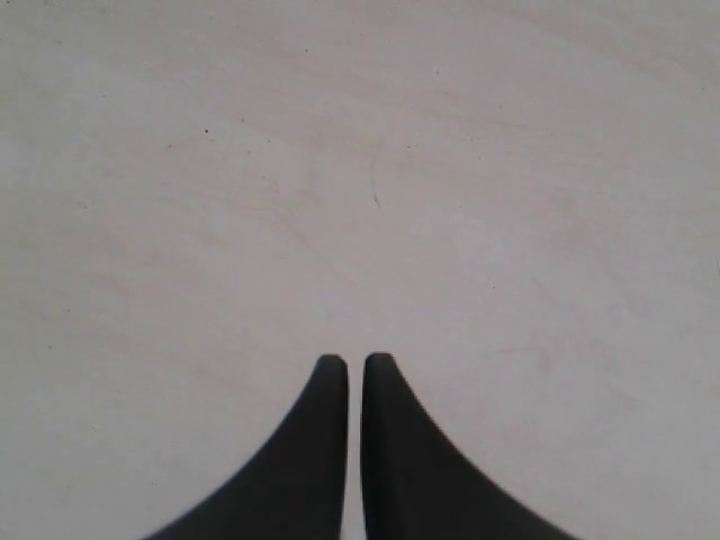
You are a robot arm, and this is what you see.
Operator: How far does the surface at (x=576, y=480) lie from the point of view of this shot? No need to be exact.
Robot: About 27 cm from the camera.
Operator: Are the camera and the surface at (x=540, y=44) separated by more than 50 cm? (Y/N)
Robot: N
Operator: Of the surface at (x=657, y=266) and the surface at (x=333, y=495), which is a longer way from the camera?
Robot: The surface at (x=657, y=266), I'd say.
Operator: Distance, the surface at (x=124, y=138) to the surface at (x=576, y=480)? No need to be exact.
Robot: I get 29 cm.
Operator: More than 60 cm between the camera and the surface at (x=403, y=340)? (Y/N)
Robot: N
